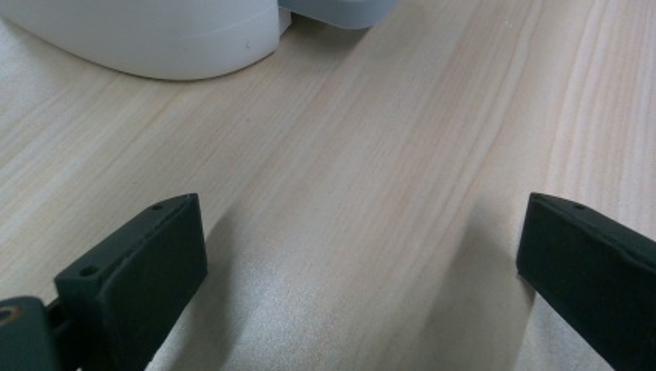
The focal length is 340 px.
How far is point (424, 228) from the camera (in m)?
0.109
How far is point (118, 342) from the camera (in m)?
0.058
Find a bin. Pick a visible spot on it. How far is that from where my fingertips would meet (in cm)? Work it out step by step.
Where the fingertips would meet: at (356, 208), depth ≈ 11.4 cm
Bin: at (157, 37), depth ≈ 11.5 cm
Ahead = object depth − fingertip depth = 11.5 − 11.4 = 0.1 cm
Right of the fingertips ≈ -6.9 cm
Down from the fingertips ≈ -5.9 cm
Total distance = √(ahead² + right² + down²) = √(0.1² + (-6.9)² + (-5.9)²) = 9.1 cm
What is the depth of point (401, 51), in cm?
14.5
